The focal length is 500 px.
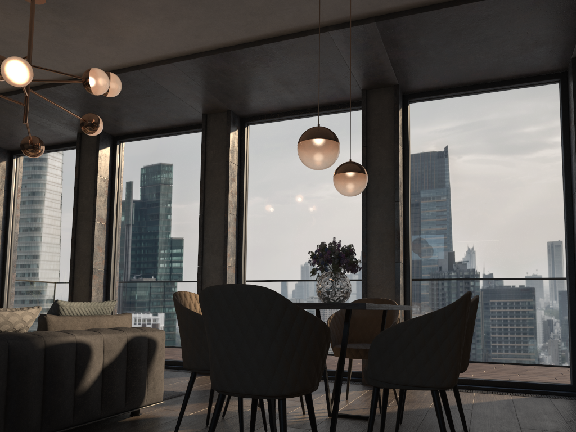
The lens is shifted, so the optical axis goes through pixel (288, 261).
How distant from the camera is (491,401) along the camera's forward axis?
407 centimetres

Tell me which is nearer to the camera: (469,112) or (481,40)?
(481,40)

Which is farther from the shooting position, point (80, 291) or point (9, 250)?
point (9, 250)

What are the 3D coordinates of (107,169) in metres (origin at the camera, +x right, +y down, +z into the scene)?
(-2.38, -1.22, 6.53)

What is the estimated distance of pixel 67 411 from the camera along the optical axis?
8.76 ft

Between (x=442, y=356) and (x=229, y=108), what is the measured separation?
4309 millimetres

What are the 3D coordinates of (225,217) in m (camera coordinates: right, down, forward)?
(-0.70, -0.50, 5.61)

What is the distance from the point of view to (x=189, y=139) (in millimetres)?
6255

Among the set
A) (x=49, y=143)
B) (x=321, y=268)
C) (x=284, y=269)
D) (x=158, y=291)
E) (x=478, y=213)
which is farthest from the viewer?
(x=49, y=143)

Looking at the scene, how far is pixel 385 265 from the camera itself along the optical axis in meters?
4.93

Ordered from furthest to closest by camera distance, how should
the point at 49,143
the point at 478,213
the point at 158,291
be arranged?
1. the point at 49,143
2. the point at 158,291
3. the point at 478,213

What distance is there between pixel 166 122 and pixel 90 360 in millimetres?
4058

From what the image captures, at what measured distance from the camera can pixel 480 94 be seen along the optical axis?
16.4ft

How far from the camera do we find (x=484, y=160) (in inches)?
194

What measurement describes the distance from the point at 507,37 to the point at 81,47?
3710 millimetres

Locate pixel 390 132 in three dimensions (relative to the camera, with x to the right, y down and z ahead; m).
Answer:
(1.04, -1.31, 5.03)

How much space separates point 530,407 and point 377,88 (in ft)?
10.9

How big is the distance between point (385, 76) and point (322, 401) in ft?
10.3

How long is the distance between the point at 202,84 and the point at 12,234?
4094mm

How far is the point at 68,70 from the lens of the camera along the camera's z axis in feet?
16.1

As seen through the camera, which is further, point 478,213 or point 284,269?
point 284,269

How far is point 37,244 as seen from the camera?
7051 mm

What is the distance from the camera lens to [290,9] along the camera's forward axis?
12.7 ft
